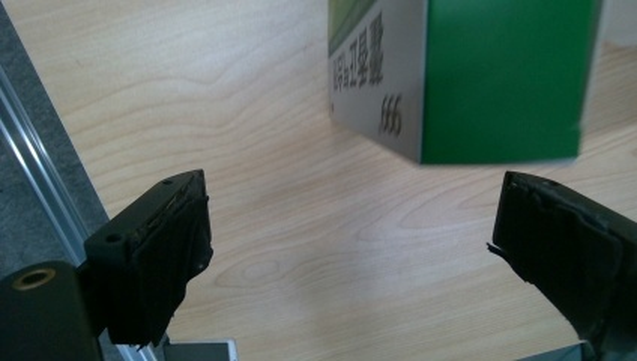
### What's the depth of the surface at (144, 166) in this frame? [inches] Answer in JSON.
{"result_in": 7.8}

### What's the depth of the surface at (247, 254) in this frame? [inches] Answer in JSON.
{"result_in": 8.3}

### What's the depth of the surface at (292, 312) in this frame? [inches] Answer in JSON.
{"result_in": 8.7}

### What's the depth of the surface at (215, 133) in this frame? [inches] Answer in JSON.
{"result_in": 7.6}

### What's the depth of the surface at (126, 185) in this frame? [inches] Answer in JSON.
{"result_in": 7.9}

